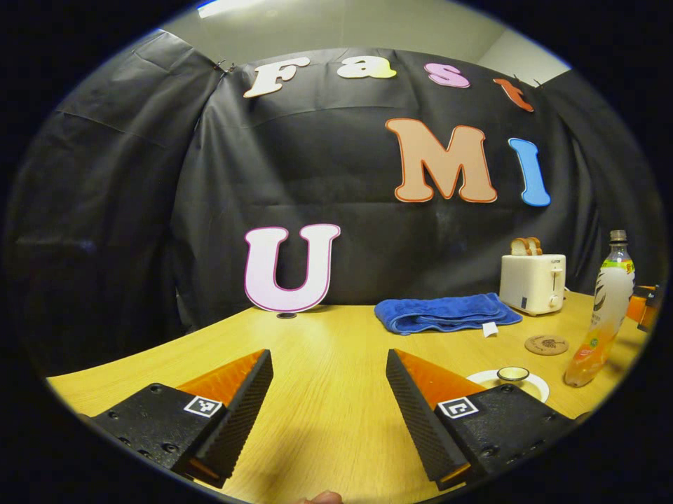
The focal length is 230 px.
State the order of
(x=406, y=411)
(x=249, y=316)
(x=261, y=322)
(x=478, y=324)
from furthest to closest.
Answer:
1. (x=249, y=316)
2. (x=261, y=322)
3. (x=478, y=324)
4. (x=406, y=411)

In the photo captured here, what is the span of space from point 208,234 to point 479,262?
36.65 inches

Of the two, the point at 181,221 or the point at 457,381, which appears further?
the point at 181,221

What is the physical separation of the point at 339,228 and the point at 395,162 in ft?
0.982

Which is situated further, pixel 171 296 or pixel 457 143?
pixel 171 296

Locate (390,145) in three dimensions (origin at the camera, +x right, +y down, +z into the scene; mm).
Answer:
(172, -387, 628)

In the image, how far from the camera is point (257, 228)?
0.734 metres

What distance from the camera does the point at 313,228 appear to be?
71.4cm

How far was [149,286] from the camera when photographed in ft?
1.847

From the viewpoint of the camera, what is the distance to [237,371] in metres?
0.101

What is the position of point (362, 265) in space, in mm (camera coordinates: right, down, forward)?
(82, 48, 697)

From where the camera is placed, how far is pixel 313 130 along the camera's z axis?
0.670m

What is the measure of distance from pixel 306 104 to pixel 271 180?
36.7cm

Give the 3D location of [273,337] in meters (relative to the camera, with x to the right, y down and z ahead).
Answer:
(-0.123, 0.190, 0.400)

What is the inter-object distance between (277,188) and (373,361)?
65.9 cm

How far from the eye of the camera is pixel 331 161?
676 mm

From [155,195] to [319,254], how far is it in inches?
25.59

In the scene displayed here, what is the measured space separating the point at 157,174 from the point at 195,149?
0.656ft

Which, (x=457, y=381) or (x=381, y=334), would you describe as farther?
(x=381, y=334)

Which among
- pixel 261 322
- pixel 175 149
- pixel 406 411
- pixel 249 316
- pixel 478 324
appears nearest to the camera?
pixel 406 411

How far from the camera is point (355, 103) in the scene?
0.634 meters

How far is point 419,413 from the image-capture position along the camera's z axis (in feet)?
0.224

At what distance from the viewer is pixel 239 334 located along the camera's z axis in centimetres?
39.7
